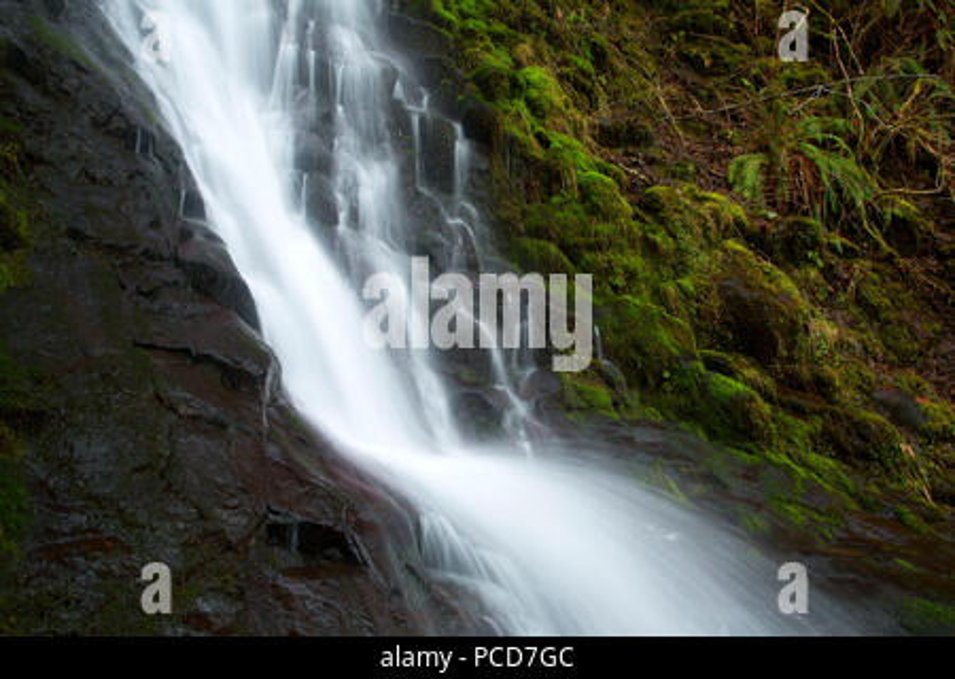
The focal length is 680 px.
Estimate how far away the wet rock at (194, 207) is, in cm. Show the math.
Opposite edges: (195, 189), (195, 219)
True size ≈ 20.8 cm
Size in pixels = 219 − 189 = 30 px
Distance from the camera = focal length × true size / size in pixels = 680 × 20.8 / 30 = 471.5 cm
